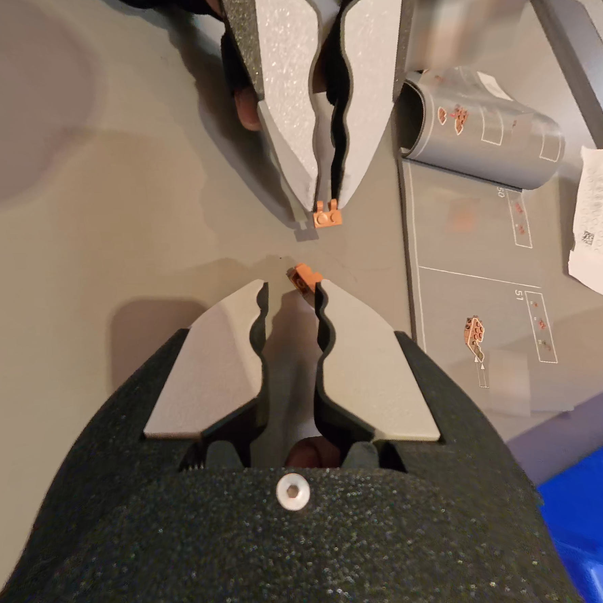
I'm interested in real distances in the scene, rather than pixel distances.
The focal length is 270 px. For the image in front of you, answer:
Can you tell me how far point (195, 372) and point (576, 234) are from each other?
34.3 cm

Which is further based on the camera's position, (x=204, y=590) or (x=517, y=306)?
(x=517, y=306)

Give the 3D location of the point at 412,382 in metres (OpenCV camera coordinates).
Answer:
(0.031, 0.023, 0.078)

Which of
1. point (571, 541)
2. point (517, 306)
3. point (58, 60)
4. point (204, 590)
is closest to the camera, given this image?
point (204, 590)

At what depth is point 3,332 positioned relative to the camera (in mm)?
120

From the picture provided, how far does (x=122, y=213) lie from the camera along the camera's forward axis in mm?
151

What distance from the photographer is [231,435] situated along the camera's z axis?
67mm

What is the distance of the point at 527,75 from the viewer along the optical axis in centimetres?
32.6

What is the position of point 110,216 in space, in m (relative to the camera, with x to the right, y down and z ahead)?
(-0.107, -0.047, 0.148)

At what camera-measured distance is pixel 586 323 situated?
0.24 metres

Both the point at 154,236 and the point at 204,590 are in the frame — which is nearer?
the point at 204,590

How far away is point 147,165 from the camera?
163mm

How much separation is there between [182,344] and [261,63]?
12.3cm

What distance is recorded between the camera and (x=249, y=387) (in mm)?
73

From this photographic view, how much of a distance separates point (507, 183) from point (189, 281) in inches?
10.67

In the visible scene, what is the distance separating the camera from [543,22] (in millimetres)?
379

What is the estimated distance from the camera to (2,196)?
0.14 meters

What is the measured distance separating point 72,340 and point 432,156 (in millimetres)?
262

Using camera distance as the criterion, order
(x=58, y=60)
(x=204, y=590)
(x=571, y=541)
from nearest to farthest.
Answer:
(x=204, y=590) → (x=571, y=541) → (x=58, y=60)

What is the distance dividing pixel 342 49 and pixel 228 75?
5.9 centimetres

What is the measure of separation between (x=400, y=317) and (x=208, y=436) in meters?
0.15

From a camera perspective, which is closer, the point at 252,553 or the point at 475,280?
the point at 252,553

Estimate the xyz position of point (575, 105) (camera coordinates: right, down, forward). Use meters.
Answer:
(0.325, -0.233, 0.340)
